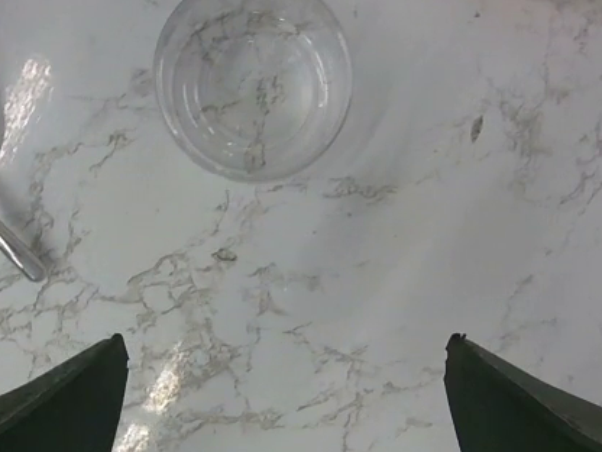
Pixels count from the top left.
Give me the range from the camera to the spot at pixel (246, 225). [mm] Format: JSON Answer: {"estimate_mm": 301}
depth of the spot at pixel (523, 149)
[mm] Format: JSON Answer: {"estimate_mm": 316}
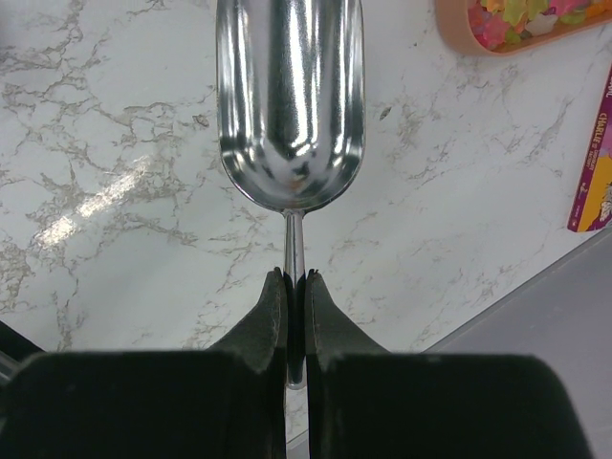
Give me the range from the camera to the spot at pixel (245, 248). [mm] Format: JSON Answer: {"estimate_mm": 332}
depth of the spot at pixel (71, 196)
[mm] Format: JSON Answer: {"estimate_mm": 278}
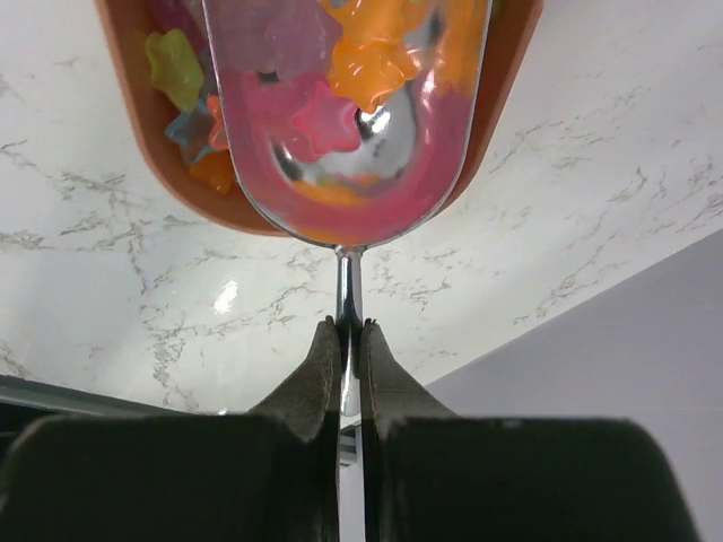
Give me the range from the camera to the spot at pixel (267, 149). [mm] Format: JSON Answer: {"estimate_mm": 109}
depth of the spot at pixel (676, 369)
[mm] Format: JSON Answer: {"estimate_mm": 281}
